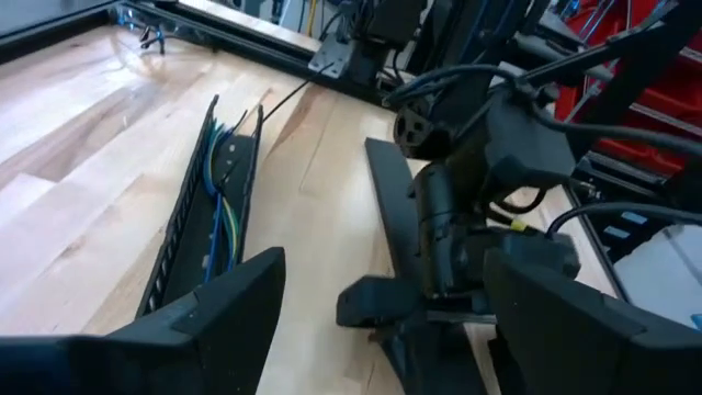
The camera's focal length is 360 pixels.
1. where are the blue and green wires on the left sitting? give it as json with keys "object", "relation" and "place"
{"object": "blue and green wires", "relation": "in", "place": "black slotted channel"}
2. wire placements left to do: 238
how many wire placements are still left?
there are 238 wire placements left.
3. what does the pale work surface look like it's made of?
wood, in light planks
4. Determine the left-right offset of the black comb-toothed duct at (188, 224) from the fingertips. Tell me briefly.
About 15.0 centimeters to the left.
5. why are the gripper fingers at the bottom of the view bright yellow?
they're black, not yellow
